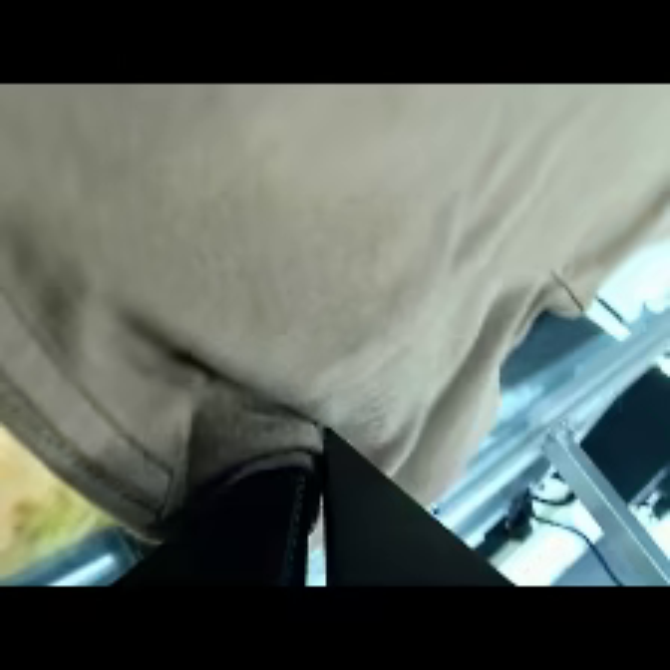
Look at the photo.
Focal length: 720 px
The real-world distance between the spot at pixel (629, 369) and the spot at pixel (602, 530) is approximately 19.6 centimetres.
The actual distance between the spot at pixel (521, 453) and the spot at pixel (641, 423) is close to 18.7 centimetres.
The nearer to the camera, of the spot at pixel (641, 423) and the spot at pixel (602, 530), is the spot at pixel (602, 530).
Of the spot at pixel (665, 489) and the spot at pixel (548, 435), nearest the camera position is the spot at pixel (548, 435).
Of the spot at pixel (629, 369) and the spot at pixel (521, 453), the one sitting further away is the spot at pixel (629, 369).
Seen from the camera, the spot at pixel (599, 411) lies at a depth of 63.8 centimetres.
